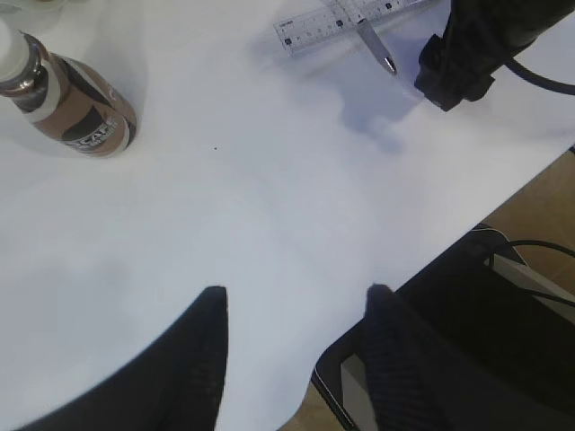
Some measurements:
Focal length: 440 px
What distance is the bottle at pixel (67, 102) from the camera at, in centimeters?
about 27.9 cm
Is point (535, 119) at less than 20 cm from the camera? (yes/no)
no
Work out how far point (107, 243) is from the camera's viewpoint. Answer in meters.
about 0.373 m
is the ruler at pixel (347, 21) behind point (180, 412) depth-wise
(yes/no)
yes
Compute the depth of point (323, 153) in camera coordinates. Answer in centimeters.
about 38.8 cm
